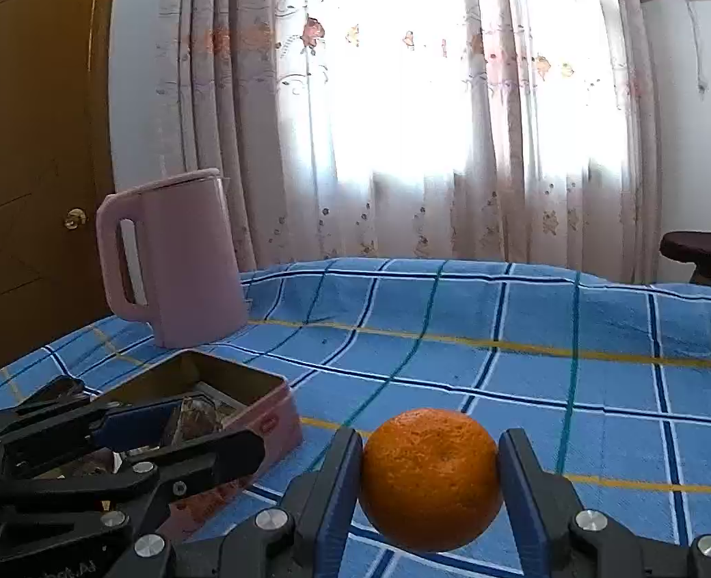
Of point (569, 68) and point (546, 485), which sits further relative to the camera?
point (569, 68)

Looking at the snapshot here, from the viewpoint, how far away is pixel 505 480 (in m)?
0.10

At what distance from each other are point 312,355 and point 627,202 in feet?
6.62

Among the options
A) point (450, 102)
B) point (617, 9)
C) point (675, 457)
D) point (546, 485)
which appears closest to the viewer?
point (546, 485)

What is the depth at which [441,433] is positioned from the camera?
114 mm

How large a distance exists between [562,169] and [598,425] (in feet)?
5.41

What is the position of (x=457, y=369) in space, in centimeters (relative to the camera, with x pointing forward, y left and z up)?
(35.4, -8.9, -7.0)

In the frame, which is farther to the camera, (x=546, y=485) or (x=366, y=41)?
(x=366, y=41)

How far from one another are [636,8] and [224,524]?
2697mm

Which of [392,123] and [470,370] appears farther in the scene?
[392,123]

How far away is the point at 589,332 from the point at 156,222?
49.5cm

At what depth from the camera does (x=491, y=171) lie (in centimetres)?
137.0

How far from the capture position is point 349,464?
3.93 inches

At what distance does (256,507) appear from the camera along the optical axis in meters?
0.23

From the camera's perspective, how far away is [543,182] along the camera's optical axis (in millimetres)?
1568

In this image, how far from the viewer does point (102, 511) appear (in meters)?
0.09

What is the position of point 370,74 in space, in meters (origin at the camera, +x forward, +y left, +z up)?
(1.175, -0.022, 0.662)

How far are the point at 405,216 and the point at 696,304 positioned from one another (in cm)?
109.0

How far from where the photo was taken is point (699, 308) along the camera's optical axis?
0.29 m

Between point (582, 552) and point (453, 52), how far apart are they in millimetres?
1533

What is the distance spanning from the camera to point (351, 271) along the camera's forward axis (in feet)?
1.72

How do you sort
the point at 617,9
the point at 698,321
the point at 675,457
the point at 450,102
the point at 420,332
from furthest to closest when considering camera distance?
the point at 617,9 > the point at 450,102 > the point at 420,332 > the point at 698,321 > the point at 675,457

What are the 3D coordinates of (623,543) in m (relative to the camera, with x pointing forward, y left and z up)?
(0.055, -0.048, -0.047)
